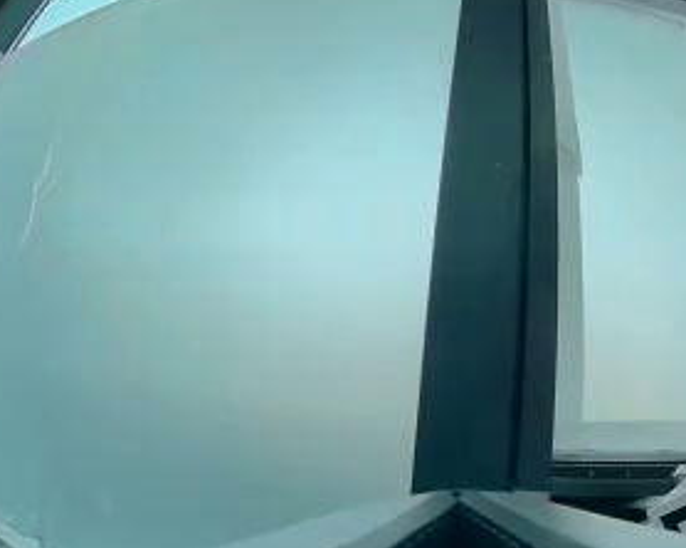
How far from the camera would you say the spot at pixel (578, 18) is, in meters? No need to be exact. 0.48 meters
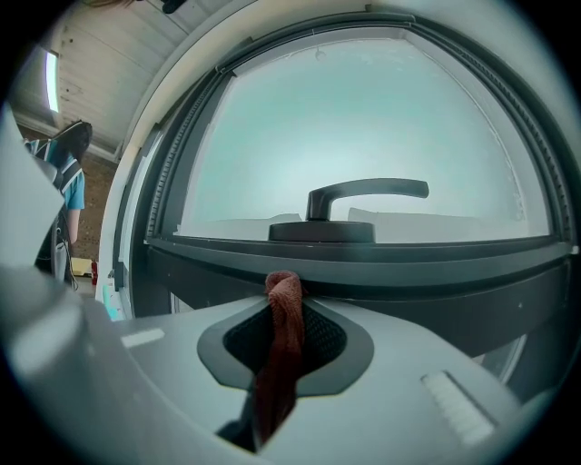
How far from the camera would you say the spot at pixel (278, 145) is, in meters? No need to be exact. 0.23 meters
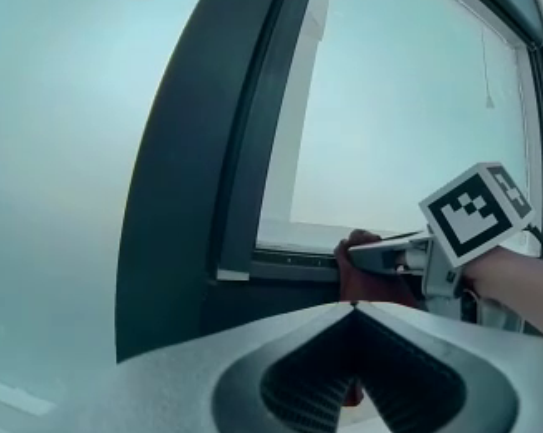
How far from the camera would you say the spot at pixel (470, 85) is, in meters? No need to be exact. 0.43 meters
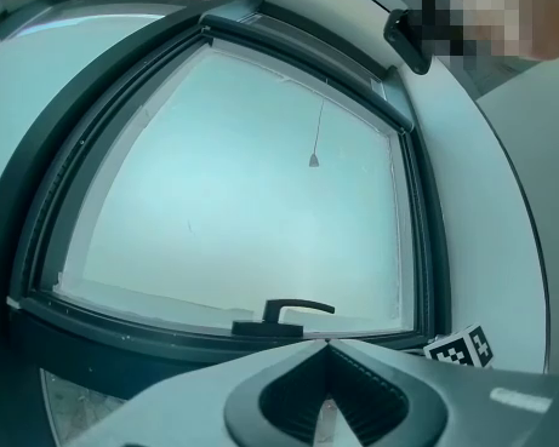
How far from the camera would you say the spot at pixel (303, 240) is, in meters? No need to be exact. 0.38 meters
